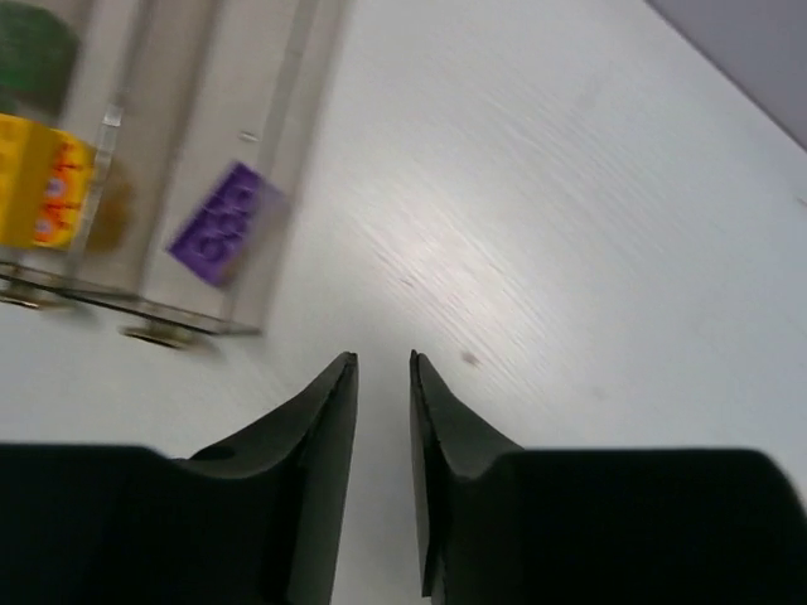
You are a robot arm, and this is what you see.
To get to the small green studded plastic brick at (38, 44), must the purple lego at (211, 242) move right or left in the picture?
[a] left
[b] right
[a]
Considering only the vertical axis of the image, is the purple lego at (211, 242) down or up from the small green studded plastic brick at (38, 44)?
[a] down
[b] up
[a]
